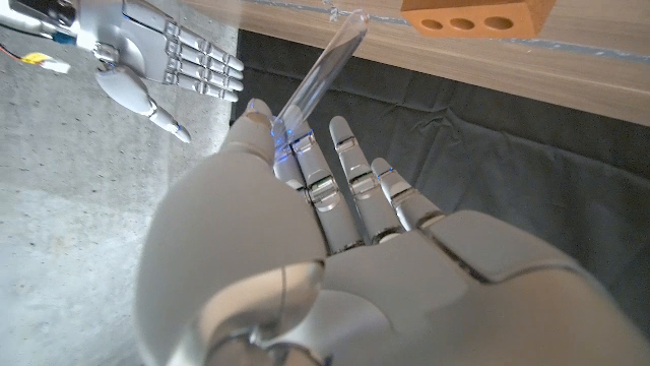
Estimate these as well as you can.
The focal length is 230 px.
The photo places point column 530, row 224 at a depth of 19.1 inches.
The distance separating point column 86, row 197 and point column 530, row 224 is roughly 46.9 inches.
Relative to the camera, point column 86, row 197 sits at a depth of 27.4 inches.
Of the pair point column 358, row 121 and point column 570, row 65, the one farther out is point column 358, row 121.
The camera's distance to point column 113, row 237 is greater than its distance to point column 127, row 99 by 19.9 inches.
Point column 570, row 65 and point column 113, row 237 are 47.7 inches apart.
